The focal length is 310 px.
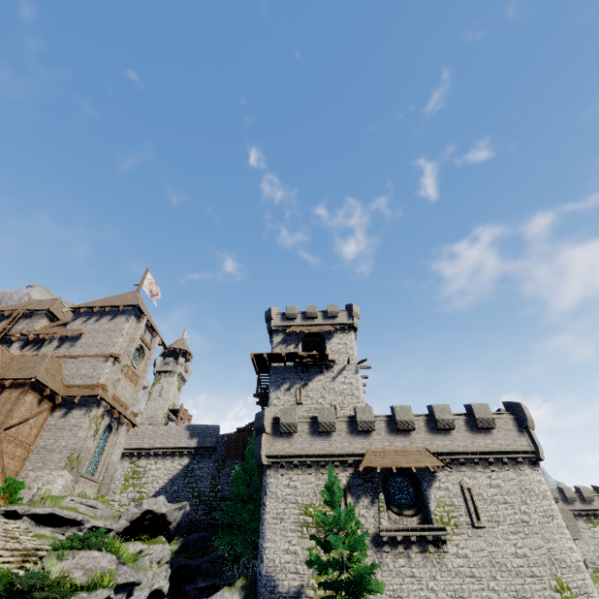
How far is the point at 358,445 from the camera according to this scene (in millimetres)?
23457

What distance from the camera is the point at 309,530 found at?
20.5 metres

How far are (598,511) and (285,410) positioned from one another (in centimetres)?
5437

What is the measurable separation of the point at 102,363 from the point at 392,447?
2429 centimetres

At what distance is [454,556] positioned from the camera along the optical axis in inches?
761

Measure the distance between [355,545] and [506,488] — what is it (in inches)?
488

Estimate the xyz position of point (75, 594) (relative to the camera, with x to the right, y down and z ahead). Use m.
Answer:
(-7.27, 9.59, 10.01)

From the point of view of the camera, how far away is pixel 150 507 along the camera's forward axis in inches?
895

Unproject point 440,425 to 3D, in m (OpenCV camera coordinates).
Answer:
(10.70, 9.68, 23.76)

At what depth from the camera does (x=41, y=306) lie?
3046cm

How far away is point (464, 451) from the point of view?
898 inches

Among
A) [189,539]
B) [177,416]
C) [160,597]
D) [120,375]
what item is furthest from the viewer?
[177,416]

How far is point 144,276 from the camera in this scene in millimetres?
37153

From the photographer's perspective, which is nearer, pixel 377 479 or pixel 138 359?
pixel 377 479

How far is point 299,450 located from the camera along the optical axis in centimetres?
2342

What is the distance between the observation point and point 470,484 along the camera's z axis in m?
21.7

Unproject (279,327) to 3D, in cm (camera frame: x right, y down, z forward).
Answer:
(-244, 349, 3784)

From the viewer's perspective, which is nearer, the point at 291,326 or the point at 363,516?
the point at 363,516

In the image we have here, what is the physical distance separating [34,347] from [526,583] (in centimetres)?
3996

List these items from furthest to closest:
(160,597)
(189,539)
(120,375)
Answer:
(189,539)
(120,375)
(160,597)

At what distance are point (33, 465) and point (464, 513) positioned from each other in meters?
29.1

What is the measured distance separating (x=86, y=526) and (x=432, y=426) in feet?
80.3

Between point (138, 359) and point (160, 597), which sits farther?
point (138, 359)
